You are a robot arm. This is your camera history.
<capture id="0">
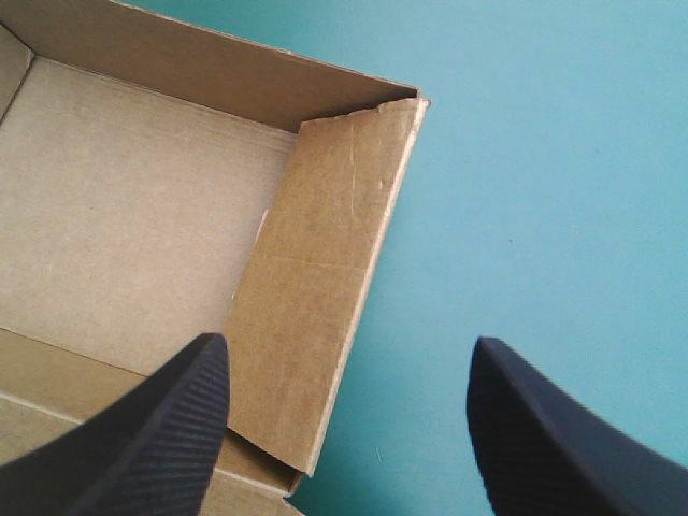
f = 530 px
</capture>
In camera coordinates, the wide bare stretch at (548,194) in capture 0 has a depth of 13.9in.
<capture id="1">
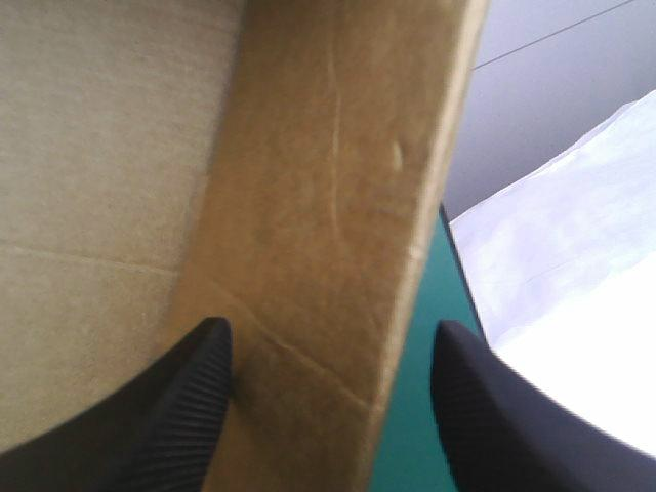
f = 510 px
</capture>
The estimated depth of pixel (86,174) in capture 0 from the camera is 13.6in.
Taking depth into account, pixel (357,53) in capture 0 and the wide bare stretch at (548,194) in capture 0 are 6.4in apart.
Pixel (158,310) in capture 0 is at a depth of 13.1in.
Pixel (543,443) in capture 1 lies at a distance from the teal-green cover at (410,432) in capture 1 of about 6.1in.
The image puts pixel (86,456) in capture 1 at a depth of 2.6in.
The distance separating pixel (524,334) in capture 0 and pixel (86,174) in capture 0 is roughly 11.7in.
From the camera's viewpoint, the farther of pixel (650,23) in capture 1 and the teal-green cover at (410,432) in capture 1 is pixel (650,23) in capture 1.
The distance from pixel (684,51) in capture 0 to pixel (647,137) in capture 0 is 2.8in.
